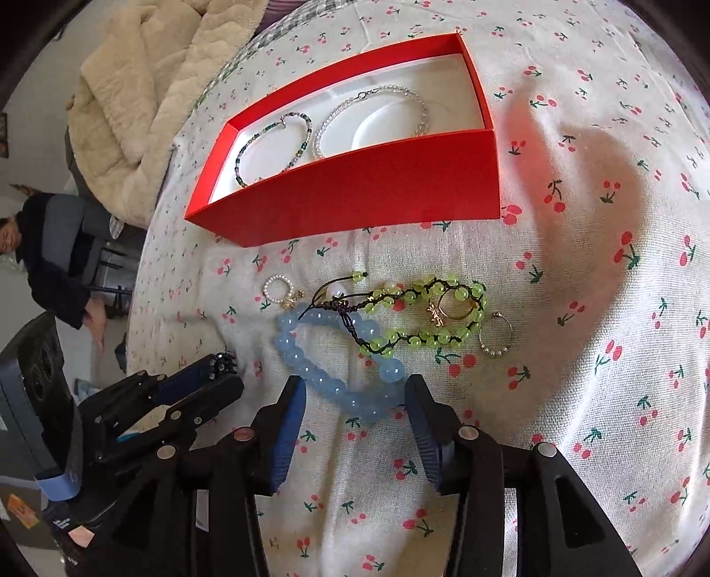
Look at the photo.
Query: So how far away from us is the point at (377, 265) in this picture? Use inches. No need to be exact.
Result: 5 inches
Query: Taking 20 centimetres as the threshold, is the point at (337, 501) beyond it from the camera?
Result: No
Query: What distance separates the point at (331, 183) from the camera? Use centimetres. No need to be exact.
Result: 11 centimetres
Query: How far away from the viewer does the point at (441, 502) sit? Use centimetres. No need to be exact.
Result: 10 centimetres
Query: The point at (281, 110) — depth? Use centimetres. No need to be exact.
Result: 15 centimetres
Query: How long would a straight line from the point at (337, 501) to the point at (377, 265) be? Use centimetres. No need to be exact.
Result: 12 centimetres
